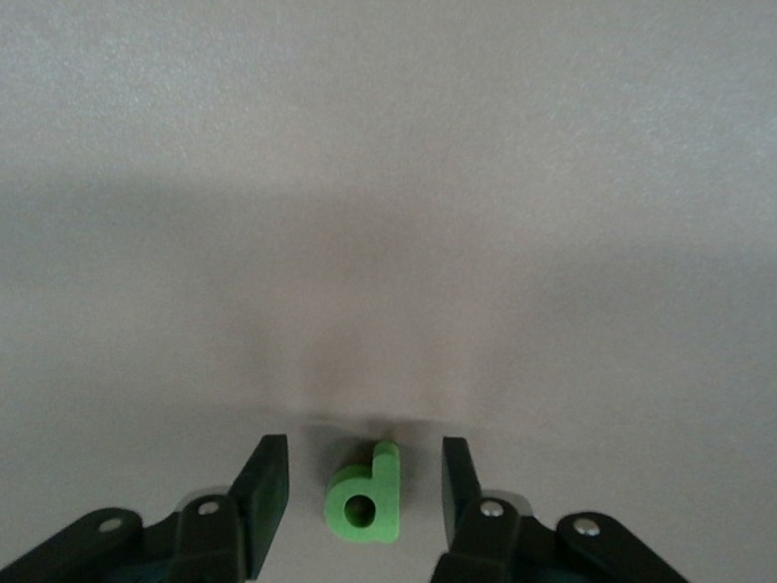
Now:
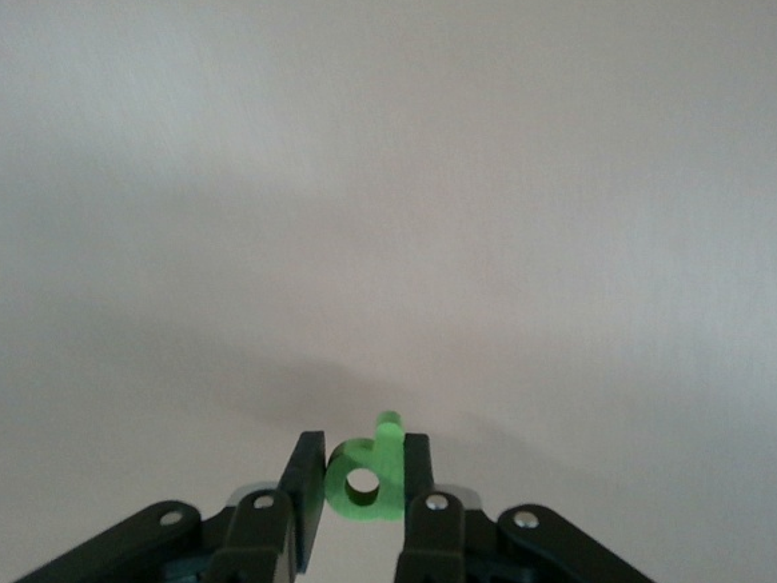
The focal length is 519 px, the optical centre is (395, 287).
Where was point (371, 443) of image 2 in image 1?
moved
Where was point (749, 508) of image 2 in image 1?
[743, 16]
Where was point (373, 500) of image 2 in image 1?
moved
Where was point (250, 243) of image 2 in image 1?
out of view
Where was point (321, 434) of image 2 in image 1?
on the gripper
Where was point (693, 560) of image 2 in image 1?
[675, 119]
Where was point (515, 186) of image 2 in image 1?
out of view
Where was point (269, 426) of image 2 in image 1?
[29, 68]
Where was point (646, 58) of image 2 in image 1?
out of view
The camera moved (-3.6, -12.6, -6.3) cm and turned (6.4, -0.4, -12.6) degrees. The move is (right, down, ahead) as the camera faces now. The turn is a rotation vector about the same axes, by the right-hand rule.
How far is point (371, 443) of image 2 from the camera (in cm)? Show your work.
Match in image 1: it moved, so can't triangulate
Estimated depth ≈ 16.2 cm
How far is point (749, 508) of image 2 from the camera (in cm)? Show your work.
Match in image 1: (743, 16)
Lens distortion: small
Corrected for the turn = (743, 16) rotated by (-6.4, 0.4, 12.6) degrees = (776, 162)
Parallax in y = 162 − 508 = -346 px
Pixels from centre = 162 − 287 = -125 px
Depth = (focal length × move down − pixels from centre × move ahead) / parallax = (519 × (-12.6) − (-125) × (-6.3)) / (-346) = (-6539.4 − 787.5) / (-346) = -7326.9 / (-346) = 21.2 cm
